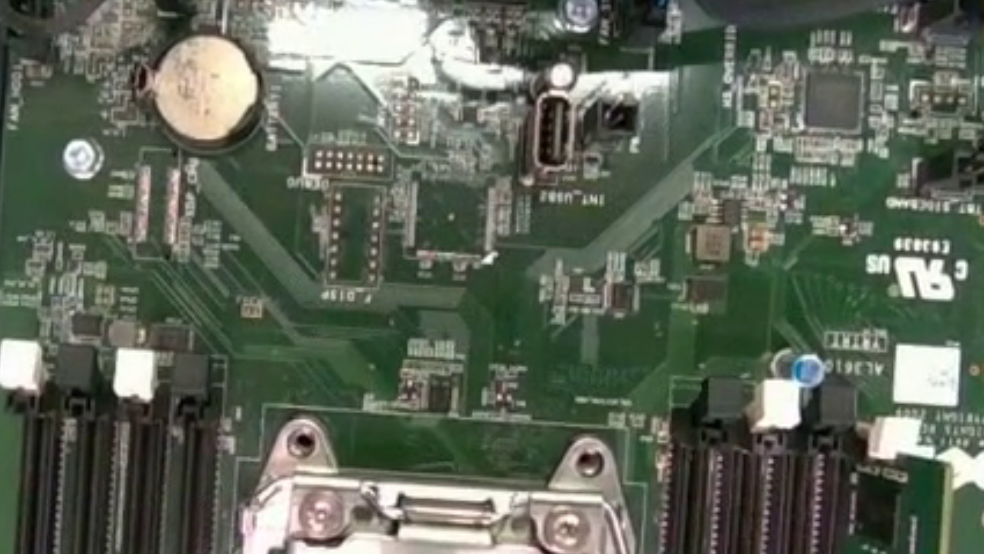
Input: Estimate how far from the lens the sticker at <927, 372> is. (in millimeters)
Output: ~180 millimeters.
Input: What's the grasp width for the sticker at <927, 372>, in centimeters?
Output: ~1.3 centimeters.
